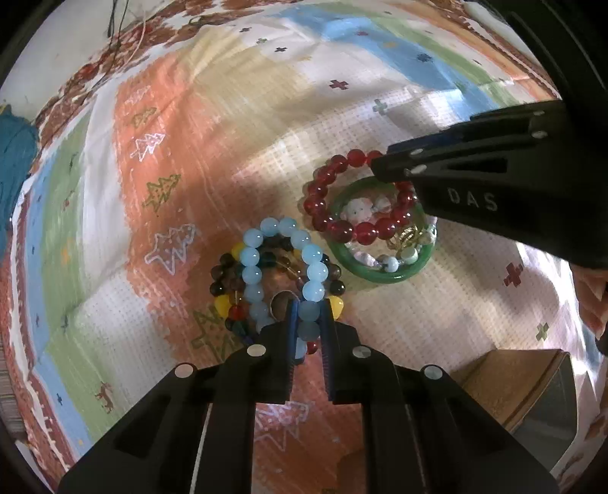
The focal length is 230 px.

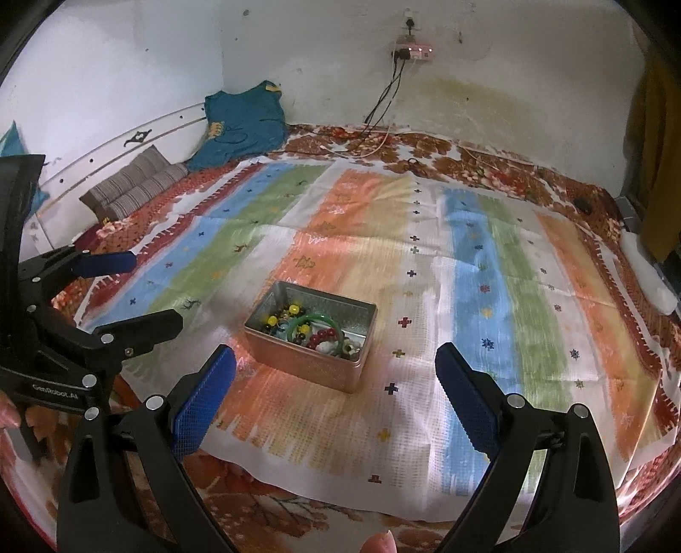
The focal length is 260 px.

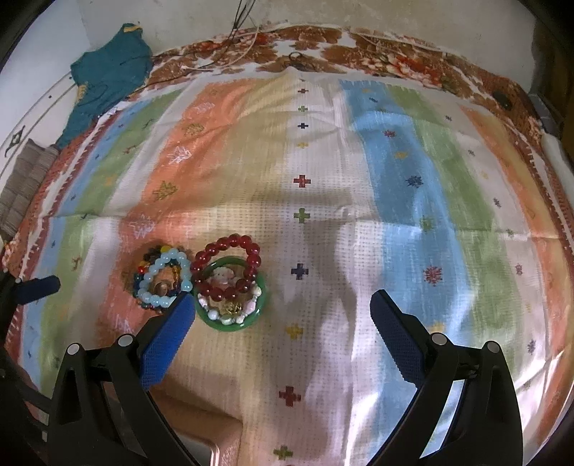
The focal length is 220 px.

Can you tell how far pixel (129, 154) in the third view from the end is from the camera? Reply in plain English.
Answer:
The camera is separated from pixel (129, 154) in the third view from the end by 17.6 cm.
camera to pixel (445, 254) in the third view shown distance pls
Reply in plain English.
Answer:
The estimated depth of pixel (445, 254) in the third view shown from the camera is 19.7 cm.
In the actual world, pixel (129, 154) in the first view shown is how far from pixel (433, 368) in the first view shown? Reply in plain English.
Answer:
Straight-line distance, pixel (129, 154) in the first view shown to pixel (433, 368) in the first view shown: 29.3 cm.
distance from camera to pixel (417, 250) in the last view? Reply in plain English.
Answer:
Relative to the camera, pixel (417, 250) in the last view sits at a depth of 20.3 cm.
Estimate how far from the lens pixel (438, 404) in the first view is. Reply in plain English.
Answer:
Seen from the camera, pixel (438, 404) in the first view lies at a depth of 5.0 cm.
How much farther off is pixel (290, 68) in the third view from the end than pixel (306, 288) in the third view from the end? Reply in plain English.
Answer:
Compared with pixel (306, 288) in the third view from the end, pixel (290, 68) in the third view from the end is farther from the lens by 7.0 cm.
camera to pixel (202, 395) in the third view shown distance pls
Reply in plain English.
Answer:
The range from the camera to pixel (202, 395) in the third view shown is 15.4 cm.
